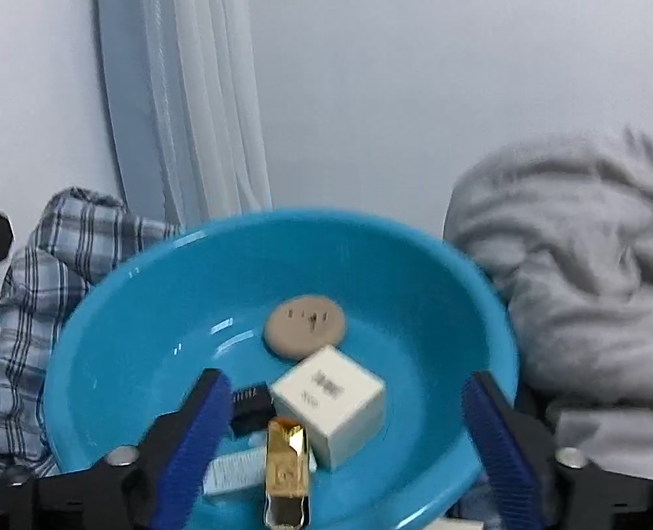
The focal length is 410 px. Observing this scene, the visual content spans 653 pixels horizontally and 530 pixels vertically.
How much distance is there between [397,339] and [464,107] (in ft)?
3.40

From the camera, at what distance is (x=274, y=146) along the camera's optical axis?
1.36m

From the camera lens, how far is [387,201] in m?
1.38

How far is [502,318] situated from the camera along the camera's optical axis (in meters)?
0.26

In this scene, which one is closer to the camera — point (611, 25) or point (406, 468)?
point (406, 468)

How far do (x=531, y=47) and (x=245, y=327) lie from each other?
119.1 centimetres

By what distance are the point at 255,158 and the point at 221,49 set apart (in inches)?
13.04

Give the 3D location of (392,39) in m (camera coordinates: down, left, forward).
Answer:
(-0.700, -0.198, 1.099)

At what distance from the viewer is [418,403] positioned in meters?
0.32

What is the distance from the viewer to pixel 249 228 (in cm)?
41.6

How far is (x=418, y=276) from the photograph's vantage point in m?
0.36

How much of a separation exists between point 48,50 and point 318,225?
2.132ft

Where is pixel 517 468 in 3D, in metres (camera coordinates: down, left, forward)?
(0.044, -0.041, 0.072)

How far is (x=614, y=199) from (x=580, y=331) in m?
0.14

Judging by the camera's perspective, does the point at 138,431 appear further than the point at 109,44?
No

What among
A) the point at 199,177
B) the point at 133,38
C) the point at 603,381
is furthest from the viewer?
the point at 199,177

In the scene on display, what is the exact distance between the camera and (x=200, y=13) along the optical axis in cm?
65.4

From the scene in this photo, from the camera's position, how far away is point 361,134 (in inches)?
50.37

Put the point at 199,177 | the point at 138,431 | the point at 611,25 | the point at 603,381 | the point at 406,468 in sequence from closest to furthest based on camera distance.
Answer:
the point at 603,381 < the point at 406,468 < the point at 138,431 < the point at 199,177 < the point at 611,25

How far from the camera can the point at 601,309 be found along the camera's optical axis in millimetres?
199

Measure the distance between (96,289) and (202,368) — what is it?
0.13m

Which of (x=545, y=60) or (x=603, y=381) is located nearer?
(x=603, y=381)

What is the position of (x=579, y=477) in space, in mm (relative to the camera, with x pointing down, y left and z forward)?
(43, -51, 61)
